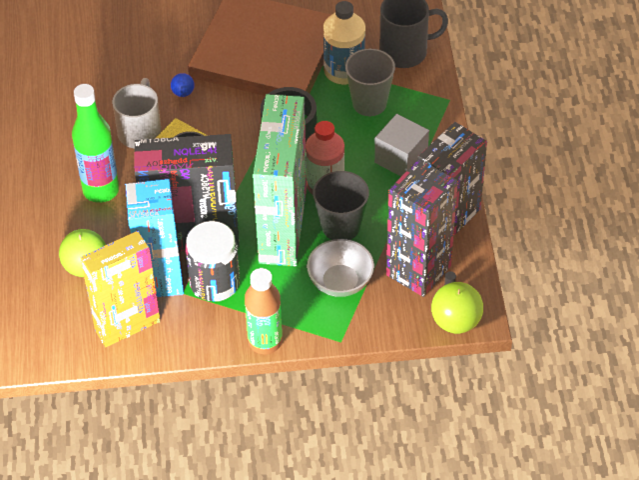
Between the point at x=429, y=15 and the bottle seen at x=263, y=313, which is at greater depth?
A) the point at x=429, y=15
B) the bottle seen at x=263, y=313
A) the point at x=429, y=15
Distance of the box seen at x=420, y=227 from the lens?
A) 2.53 metres
B) 5.30 metres
C) 1.21 metres
D) 0.58 metres
A) 2.53 metres
delta depth the point at x=521, y=304 vs the point at x=279, y=157?
A) 3.00 metres
B) 1.74 metres
C) 1.01 metres
D) 5.16 metres
C) 1.01 metres
Can you tell how far the point at x=118, y=320 is from the camera?
A) 4.61 metres
B) 1.43 metres
C) 2.57 metres
D) 0.80 metres
C) 2.57 metres
In this picture, how far from the camera is the point at x=446, y=169?
A) 4.13 metres
B) 2.59 metres
B) 2.59 metres
Range to the point at x=410, y=126?
A) 2.78 metres
B) 1.58 metres
A) 2.78 metres
